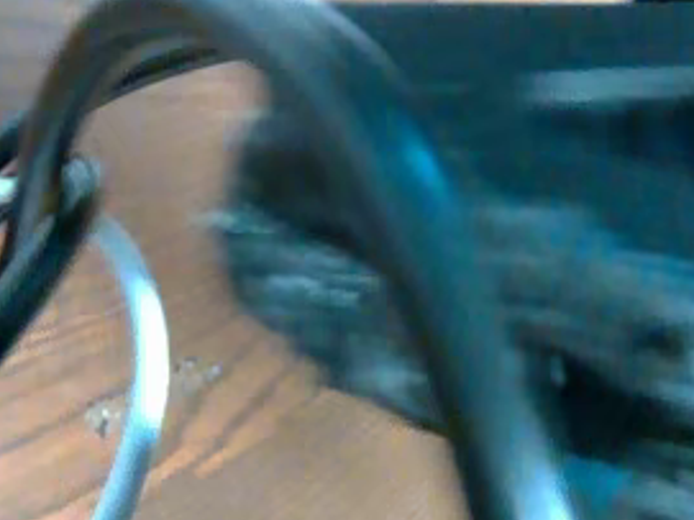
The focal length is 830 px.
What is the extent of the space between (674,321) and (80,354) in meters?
0.365

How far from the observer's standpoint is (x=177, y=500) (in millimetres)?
384

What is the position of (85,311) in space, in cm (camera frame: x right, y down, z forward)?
(-11.9, 2.3, 38.6)

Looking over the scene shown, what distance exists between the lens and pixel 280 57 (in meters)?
0.046

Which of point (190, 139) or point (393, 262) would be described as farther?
point (190, 139)

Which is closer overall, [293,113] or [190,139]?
[293,113]

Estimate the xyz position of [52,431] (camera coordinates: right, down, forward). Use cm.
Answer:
(-12.2, 7.2, 35.2)

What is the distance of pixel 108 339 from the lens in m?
0.390

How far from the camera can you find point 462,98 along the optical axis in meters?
0.046

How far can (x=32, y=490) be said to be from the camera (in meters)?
0.336

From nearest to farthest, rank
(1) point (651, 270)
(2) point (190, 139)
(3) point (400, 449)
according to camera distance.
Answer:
(1) point (651, 270)
(2) point (190, 139)
(3) point (400, 449)

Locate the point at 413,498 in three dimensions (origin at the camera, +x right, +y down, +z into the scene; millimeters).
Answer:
(42, 148, 512)

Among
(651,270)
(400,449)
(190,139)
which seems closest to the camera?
(651,270)

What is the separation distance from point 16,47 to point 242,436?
0.724 feet

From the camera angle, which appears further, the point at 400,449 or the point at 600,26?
the point at 400,449

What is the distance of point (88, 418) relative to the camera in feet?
1.202

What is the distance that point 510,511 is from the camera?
4.4 centimetres

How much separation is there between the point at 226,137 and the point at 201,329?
12.5 cm

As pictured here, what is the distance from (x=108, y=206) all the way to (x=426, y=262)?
1.307 ft

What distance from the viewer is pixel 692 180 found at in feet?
0.171

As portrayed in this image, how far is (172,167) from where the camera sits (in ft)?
1.520

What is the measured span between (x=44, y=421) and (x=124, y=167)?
0.469 ft
